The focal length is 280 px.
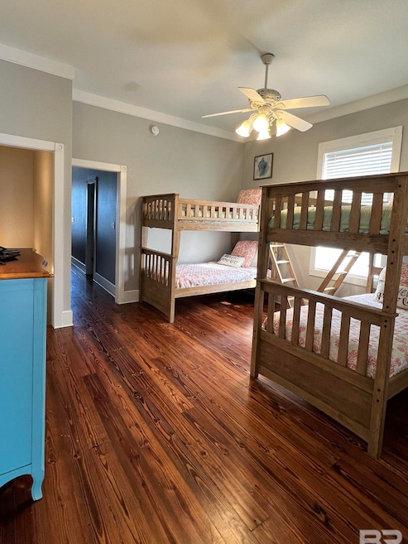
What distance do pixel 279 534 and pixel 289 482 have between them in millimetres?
272

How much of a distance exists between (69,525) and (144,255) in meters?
3.19

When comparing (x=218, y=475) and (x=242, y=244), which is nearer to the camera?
(x=218, y=475)

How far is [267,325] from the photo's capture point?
7.66 feet

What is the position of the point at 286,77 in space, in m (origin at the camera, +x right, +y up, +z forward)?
(0.88, 2.09, 2.86)

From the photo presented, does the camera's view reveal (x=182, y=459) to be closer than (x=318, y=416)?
Yes

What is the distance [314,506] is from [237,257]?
3.61 m

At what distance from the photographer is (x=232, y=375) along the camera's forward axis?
8.16ft

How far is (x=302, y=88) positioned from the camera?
10.2 ft

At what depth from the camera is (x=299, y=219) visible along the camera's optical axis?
2012 mm

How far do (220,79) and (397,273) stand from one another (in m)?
2.64

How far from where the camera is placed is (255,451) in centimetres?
173

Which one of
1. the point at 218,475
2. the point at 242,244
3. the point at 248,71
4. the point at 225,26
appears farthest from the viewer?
the point at 242,244

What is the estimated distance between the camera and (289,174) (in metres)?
4.30

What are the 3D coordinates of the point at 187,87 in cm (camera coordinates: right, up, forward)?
(-20, 218, 312)

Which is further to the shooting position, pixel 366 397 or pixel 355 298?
pixel 355 298

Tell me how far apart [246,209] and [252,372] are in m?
2.47

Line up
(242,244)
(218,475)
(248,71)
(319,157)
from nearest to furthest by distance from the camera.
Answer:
(218,475)
(248,71)
(319,157)
(242,244)

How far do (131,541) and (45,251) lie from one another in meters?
3.10

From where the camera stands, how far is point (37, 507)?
4.38 ft

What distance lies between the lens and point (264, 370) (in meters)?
2.38

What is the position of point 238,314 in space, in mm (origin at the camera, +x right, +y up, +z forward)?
(470, -555, 4051)

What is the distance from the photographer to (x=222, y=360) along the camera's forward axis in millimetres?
2723
